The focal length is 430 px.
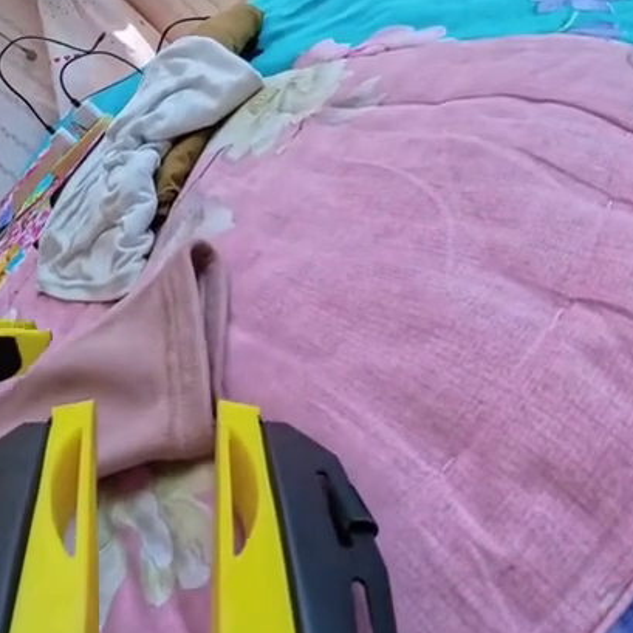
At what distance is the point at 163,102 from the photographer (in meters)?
0.489

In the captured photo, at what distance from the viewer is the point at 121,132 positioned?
48.3 centimetres

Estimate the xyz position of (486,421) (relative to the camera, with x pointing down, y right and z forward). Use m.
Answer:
(0.034, 0.063, 0.155)

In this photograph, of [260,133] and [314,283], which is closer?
[314,283]

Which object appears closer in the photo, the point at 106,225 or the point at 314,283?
the point at 314,283

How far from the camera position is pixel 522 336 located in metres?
0.167

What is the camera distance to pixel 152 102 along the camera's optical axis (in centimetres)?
50.1

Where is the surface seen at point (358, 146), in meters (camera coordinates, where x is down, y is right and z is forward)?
(-0.119, 0.035, 0.310)

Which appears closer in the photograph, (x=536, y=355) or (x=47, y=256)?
(x=536, y=355)

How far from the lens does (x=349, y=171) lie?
0.982 feet

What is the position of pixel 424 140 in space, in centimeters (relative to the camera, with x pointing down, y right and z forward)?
(-10.9, 7.2, 27.1)

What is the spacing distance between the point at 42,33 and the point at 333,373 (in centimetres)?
213.9

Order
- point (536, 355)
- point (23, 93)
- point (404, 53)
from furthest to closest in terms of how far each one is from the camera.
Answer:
point (23, 93) > point (404, 53) > point (536, 355)

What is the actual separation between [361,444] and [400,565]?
52 millimetres

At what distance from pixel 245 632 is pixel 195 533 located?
0.163 m

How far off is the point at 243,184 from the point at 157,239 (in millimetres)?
116

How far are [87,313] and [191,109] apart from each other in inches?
10.48

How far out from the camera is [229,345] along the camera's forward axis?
25.9 cm

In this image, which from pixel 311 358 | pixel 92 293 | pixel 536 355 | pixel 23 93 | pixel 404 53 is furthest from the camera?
pixel 23 93

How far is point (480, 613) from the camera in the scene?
11.5 centimetres

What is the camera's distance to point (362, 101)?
343 mm

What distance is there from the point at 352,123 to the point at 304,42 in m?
0.240

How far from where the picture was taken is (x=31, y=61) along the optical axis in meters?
1.495
